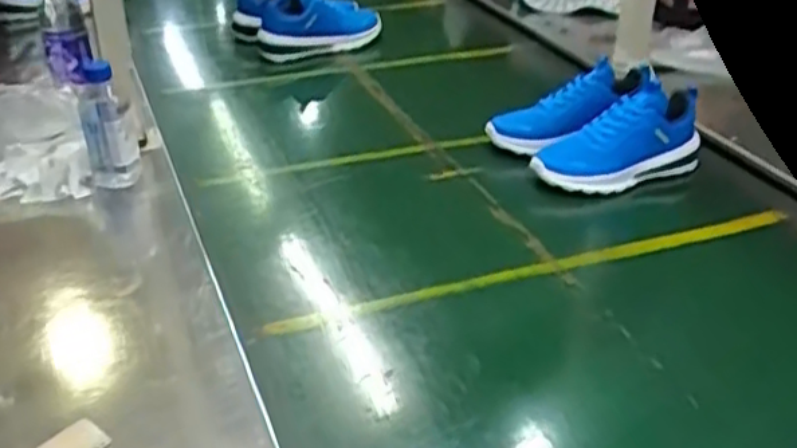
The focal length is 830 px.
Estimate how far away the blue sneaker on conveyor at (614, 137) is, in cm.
113.3
